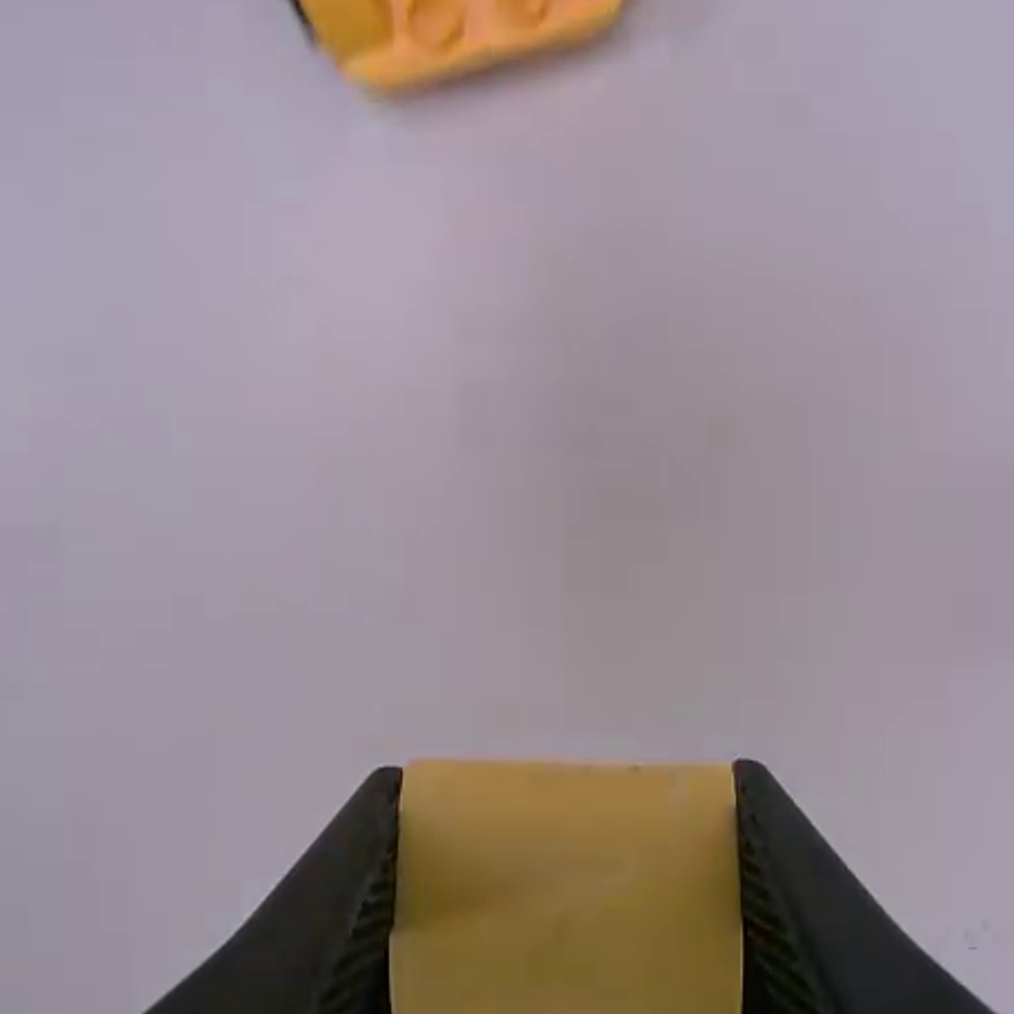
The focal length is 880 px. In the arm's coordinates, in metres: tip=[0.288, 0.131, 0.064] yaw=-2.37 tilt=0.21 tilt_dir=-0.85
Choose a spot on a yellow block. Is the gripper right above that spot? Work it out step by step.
Yellow block: pixel (568, 897)
Where the gripper would land: (571, 816)
Error right in the image ≈ -0.001 m
Error up in the image ≈ 0.004 m
Image right, in the arm's axes = (cos(yaw), sin(yaw)) = (cos(-2.37), sin(-2.37)) = (-0.717, -0.697)
Image up, in the arm's axes = (-sin(yaw), cos(yaw)) = (0.697, -0.717)
Move = error right · image right + error up · image up = -0.001 · (-0.717, -0.697) + 0.004 · (0.697, -0.717) = (0.004, -0.002) m
Target = tip + move = (0.288, 0.131) + (0.004, -0.002) = (0.292, 0.129) m
Distance to move = √(0.004² + (-0.002)²) = 0.004 m
Lined up (within 0.02 m)? 0.004 < 0.02, so yes
